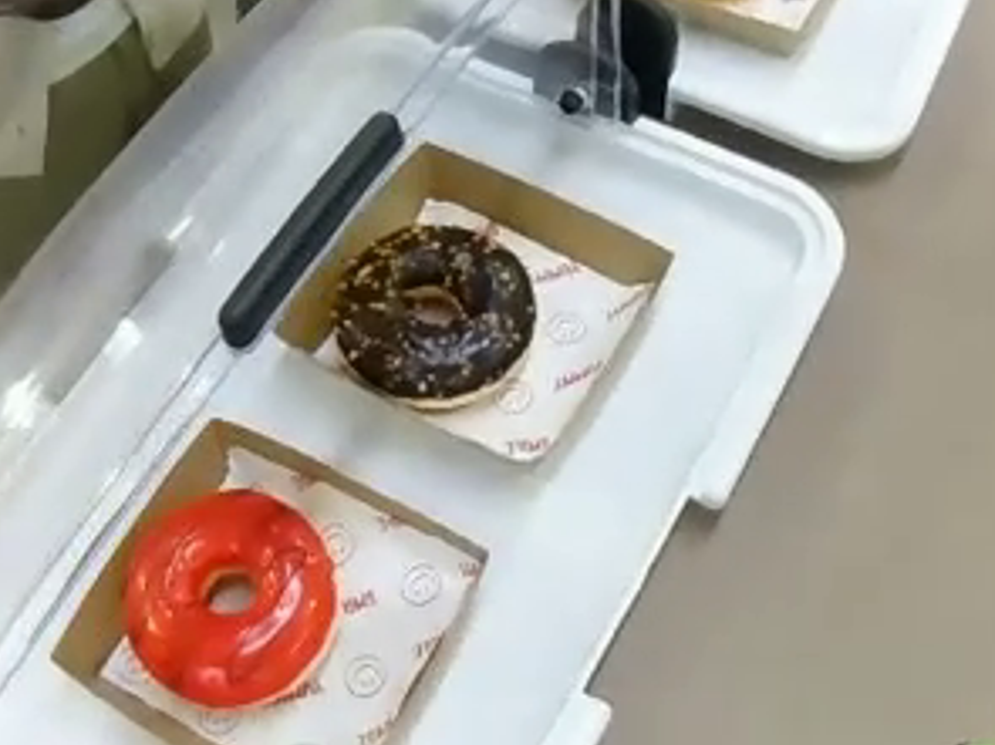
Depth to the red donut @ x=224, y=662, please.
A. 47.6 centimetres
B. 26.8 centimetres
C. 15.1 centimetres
A
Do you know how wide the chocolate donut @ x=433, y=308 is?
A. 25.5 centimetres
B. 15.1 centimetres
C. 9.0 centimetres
C
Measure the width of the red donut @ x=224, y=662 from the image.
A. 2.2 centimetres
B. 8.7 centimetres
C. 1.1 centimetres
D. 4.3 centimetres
B
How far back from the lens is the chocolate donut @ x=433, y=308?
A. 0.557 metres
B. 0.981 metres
A
